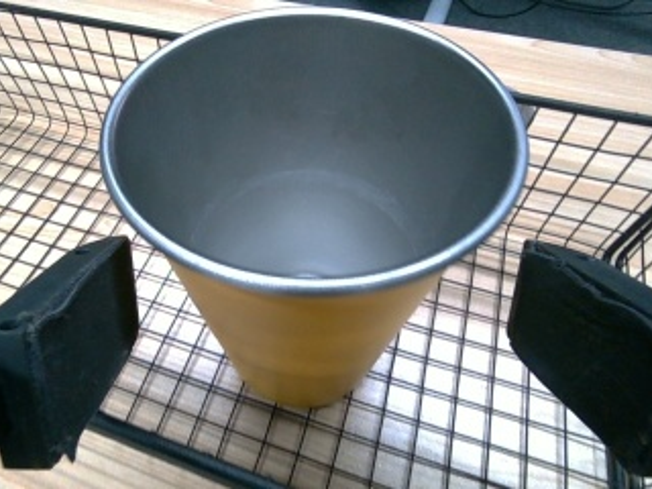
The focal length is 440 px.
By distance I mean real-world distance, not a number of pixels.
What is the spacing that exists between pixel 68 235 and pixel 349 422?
160 millimetres

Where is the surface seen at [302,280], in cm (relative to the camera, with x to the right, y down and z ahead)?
(-0.4, 0.5, 6.8)

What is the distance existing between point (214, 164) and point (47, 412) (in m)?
0.089

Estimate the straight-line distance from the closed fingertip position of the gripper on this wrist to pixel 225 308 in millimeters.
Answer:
34

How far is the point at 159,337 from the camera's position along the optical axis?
18.1 cm

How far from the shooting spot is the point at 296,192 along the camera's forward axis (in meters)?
0.158

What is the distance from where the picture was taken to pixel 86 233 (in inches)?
8.27

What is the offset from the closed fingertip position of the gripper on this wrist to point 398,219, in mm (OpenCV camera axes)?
(25, -15, 33)

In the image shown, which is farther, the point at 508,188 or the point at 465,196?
the point at 465,196

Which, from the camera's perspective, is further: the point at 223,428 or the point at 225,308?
the point at 223,428

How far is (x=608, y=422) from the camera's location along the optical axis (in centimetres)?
7.2

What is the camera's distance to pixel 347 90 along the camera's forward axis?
0.130 metres

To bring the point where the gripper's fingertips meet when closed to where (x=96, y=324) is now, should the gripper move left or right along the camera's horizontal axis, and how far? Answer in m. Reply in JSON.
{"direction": "left", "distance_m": 0.037}

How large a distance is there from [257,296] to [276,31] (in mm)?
79

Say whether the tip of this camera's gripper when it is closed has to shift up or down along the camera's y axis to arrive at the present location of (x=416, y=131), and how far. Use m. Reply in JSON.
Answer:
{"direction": "up", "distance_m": 0.038}

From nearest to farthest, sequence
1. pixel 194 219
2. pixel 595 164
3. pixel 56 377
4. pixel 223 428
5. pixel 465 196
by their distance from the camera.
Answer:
pixel 56 377 → pixel 465 196 → pixel 194 219 → pixel 223 428 → pixel 595 164

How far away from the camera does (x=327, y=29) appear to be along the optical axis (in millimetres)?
118

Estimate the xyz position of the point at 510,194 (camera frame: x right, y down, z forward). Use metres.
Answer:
(0.032, -0.009, 0.081)

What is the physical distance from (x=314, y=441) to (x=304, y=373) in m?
0.061

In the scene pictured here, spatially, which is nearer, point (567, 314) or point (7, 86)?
point (567, 314)

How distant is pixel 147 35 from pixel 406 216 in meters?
0.138

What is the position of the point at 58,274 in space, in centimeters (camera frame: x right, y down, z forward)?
(-4.5, 0.5, 7.0)

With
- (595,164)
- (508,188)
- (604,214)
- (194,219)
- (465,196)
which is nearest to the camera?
(508,188)

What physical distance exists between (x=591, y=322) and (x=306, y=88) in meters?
0.094

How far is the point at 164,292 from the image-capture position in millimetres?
192

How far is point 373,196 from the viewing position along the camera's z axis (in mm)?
150

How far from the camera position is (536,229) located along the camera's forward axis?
22.3 centimetres
